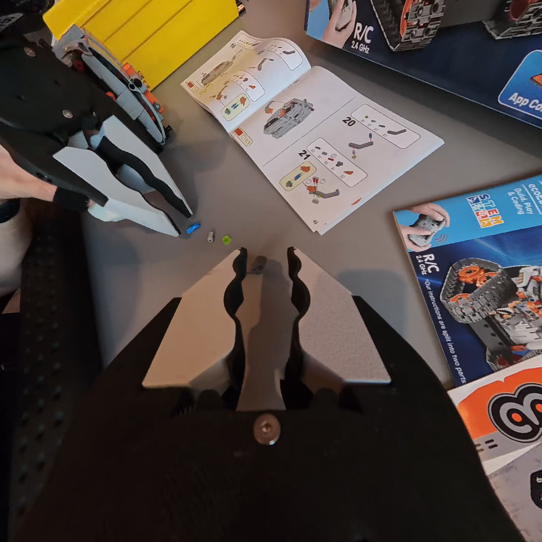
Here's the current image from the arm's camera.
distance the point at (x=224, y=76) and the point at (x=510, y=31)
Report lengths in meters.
~0.299 m
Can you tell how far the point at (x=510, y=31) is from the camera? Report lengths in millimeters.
~136 mm
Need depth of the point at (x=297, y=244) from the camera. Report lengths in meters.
~0.199 m
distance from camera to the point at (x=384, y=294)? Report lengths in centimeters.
~16.2 cm
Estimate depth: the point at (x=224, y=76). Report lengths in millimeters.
~313 mm
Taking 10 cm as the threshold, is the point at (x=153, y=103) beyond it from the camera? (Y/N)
Y
